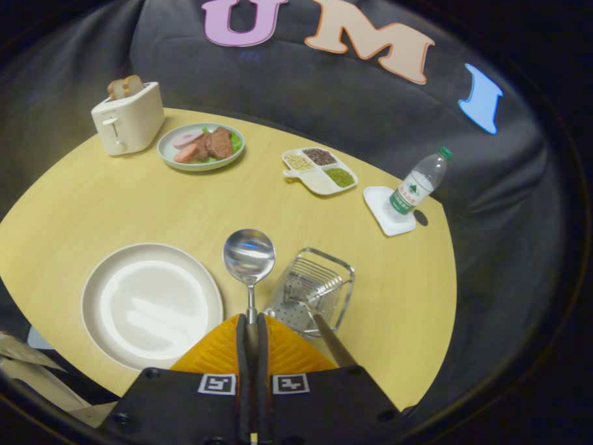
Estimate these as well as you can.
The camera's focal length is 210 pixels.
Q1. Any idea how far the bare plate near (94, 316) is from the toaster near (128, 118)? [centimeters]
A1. 44.7 cm.

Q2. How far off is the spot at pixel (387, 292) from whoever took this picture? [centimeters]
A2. 34.3 cm.

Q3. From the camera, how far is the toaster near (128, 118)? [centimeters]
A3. 29.9 cm.

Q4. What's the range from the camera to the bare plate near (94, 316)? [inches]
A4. 6.4 in.

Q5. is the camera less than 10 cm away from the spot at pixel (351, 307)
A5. Nope.

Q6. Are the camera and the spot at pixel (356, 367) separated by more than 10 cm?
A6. Nope.

